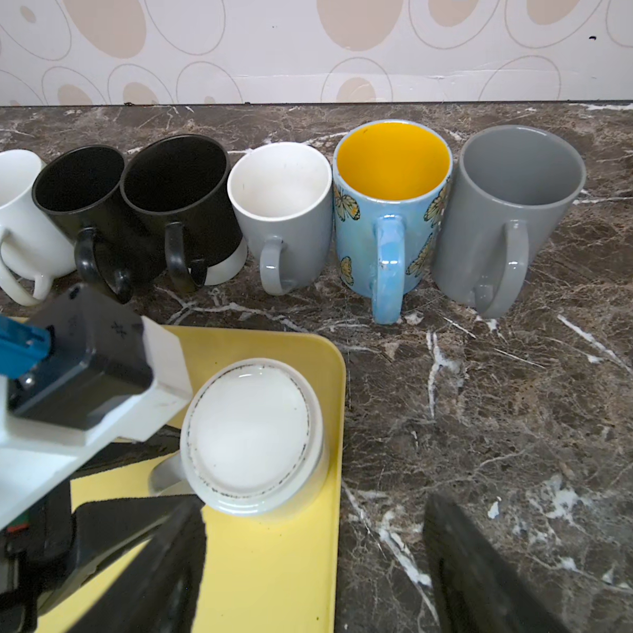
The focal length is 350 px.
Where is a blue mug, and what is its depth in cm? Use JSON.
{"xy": [392, 163], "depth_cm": 29.2}
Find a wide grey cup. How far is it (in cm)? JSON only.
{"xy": [522, 172], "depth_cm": 27.6}
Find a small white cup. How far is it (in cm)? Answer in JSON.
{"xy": [251, 460], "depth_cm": 19.0}
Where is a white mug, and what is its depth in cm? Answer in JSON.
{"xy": [26, 247], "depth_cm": 33.0}
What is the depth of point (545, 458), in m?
0.26
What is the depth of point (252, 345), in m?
0.31
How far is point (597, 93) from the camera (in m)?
0.47
